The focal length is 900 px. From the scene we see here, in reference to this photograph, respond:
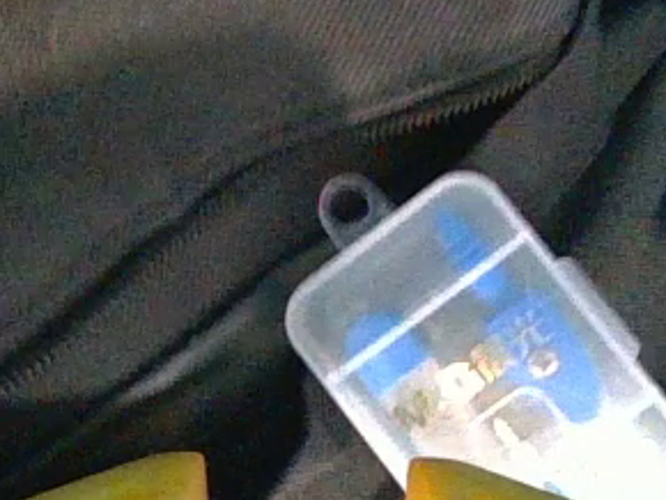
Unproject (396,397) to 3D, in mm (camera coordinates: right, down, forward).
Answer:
(10, 24, 149)

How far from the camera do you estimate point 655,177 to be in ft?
0.619

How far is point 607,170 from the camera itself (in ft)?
0.600

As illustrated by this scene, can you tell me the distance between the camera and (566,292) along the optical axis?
0.143 m

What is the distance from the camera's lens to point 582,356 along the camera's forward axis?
0.143 m

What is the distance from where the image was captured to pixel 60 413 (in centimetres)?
13.8

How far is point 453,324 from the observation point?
14.6cm

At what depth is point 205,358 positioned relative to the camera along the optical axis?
0.481 ft

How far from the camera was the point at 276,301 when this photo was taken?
14.8cm

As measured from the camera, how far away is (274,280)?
147 millimetres
